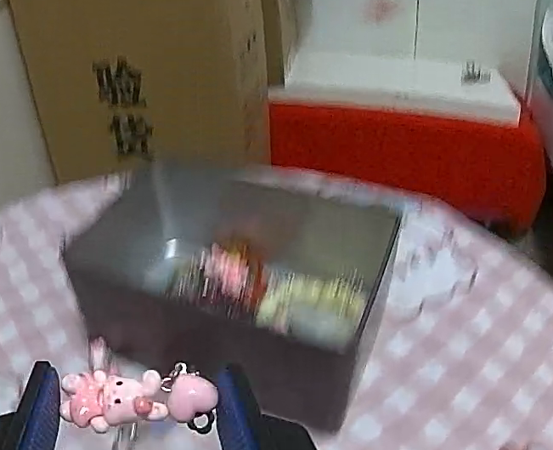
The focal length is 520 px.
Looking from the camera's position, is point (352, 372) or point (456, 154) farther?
point (456, 154)

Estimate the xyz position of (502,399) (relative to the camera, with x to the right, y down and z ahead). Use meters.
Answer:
(0.121, 0.085, 0.242)

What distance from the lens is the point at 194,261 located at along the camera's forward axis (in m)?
0.317

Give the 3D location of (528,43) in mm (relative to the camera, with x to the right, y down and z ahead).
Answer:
(801, -536, 1407)

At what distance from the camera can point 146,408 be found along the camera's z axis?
4.56 inches

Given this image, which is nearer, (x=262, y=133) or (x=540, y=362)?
(x=540, y=362)

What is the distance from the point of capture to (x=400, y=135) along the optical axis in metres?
1.296

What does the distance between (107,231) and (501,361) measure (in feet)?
0.731

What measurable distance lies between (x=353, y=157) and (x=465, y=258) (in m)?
1.063

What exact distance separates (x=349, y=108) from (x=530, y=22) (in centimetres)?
68.0

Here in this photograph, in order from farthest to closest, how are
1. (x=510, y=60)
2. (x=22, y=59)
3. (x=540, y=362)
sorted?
(x=510, y=60) > (x=22, y=59) > (x=540, y=362)

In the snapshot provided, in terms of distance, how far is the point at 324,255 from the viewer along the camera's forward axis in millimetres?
289

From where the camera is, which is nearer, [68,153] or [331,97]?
[68,153]

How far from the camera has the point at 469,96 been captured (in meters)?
1.282

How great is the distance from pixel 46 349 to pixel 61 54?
2.744 ft

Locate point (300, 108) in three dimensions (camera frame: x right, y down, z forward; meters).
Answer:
(0.067, -0.289, 1.304)

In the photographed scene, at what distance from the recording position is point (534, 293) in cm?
29.5

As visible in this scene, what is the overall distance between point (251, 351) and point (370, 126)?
1.150 metres

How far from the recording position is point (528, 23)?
1.370 m

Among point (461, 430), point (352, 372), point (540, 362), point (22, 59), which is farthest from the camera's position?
point (22, 59)

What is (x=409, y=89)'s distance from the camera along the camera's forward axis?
51.74 inches

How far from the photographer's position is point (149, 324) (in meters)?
0.228

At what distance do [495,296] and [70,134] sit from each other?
3.218 ft
